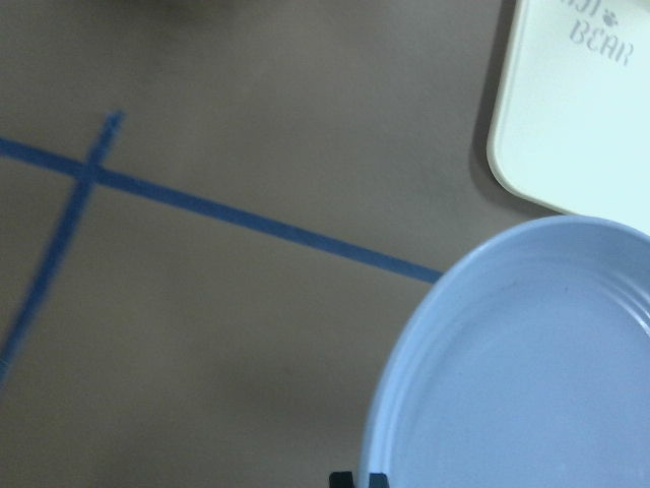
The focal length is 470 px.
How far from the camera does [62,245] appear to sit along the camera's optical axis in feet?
0.78

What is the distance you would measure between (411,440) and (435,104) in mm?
216

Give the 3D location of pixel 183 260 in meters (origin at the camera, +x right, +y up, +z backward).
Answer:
(-0.076, -0.007, -0.253)

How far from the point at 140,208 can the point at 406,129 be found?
16.7cm

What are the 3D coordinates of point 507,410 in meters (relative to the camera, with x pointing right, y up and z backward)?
(0.076, -0.068, -0.197)

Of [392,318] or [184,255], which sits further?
[392,318]

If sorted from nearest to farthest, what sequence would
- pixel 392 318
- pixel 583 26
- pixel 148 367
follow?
pixel 148 367 < pixel 392 318 < pixel 583 26

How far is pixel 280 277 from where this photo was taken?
269mm

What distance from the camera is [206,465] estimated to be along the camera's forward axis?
250mm

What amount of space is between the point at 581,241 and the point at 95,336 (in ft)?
0.77

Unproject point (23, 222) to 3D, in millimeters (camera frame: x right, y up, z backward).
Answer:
(-149, 12, -233)

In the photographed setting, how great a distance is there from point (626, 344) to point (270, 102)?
221 millimetres

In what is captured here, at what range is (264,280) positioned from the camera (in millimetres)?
266

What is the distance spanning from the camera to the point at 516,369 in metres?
0.20

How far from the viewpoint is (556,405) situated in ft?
0.67

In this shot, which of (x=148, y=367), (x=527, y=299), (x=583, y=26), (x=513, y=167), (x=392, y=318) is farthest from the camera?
(x=583, y=26)

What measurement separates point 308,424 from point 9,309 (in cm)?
16.5

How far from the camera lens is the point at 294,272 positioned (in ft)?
0.89

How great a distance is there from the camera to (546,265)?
0.669ft

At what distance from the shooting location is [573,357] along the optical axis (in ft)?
0.69

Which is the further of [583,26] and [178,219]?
[583,26]

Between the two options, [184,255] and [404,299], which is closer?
[184,255]

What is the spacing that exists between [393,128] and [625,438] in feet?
0.67
